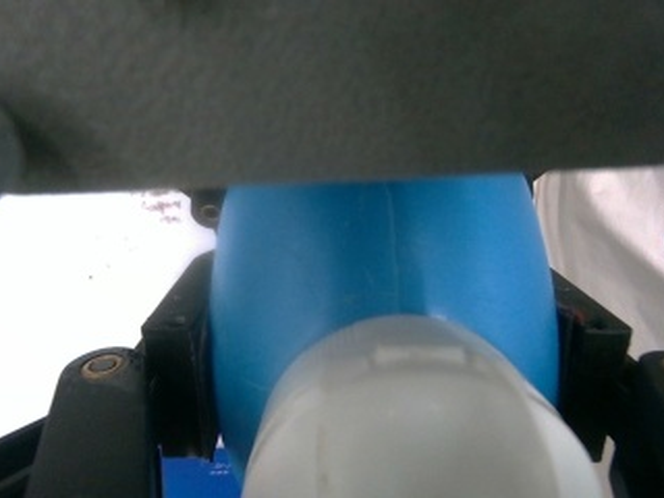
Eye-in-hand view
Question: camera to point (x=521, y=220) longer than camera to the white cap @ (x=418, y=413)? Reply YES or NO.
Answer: YES.

